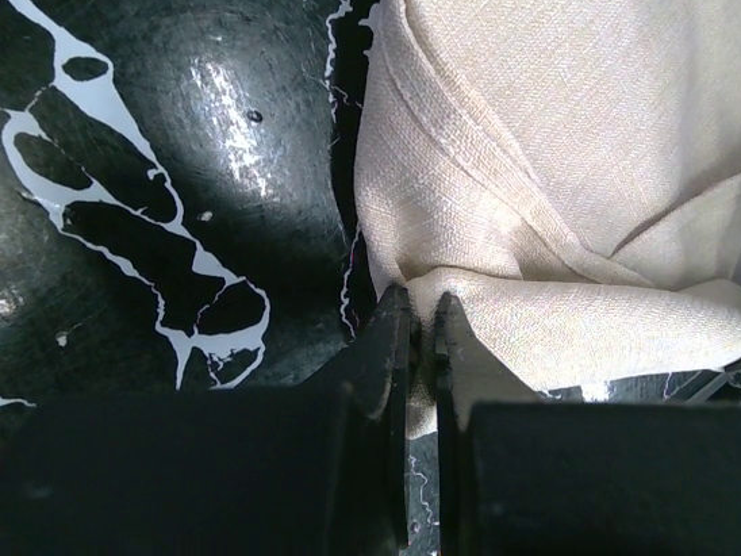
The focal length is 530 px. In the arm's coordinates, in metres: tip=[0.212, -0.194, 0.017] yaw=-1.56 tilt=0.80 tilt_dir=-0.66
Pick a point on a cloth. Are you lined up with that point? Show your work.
Cloth: pixel (614, 102)
Spot straight below the gripper: (427, 304)
Gap right in the picture ~ 0.082 m
Gap up in the picture ~ 0.055 m
Picture right, in the arm's axes = (cos(yaw), sin(yaw)) = (cos(-1.56), sin(-1.56)) = (0.011, -1.000)
Picture up, in the arm's axes = (-sin(yaw), cos(yaw)) = (1.000, 0.011)
Move = gap right * picture right + gap up * picture up = 0.082 * (0.011, -1.000) + 0.055 * (1.000, 0.011) = (0.056, -0.081) m
New position = tip + move = (0.212, -0.194) + (0.056, -0.081) = (0.268, -0.275) m
Distance to move = sqrt(0.056**2 + (-0.081)**2) = 0.098 m
Lined up (within 0.02 m)? 0.098 >= 0.02, so no
